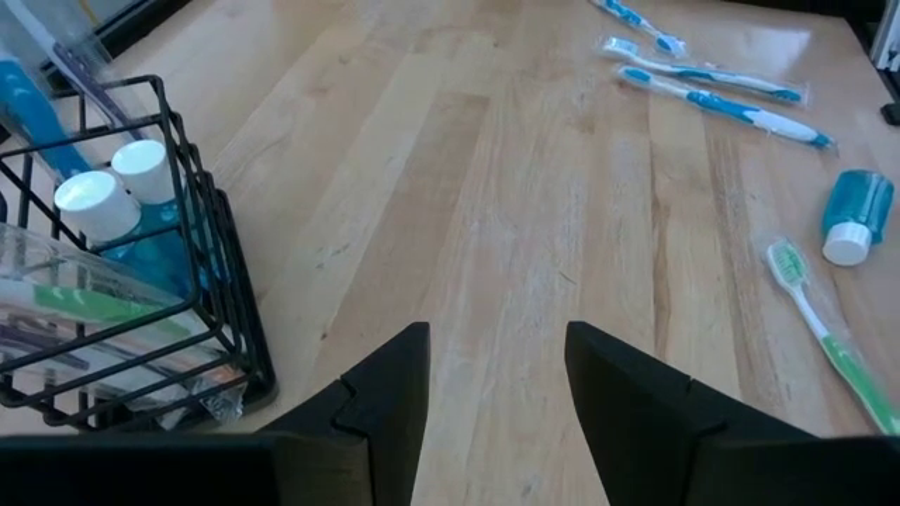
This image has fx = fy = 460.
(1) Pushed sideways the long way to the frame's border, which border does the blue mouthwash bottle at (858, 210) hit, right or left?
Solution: left
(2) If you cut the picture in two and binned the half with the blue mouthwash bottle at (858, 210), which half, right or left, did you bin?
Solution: right
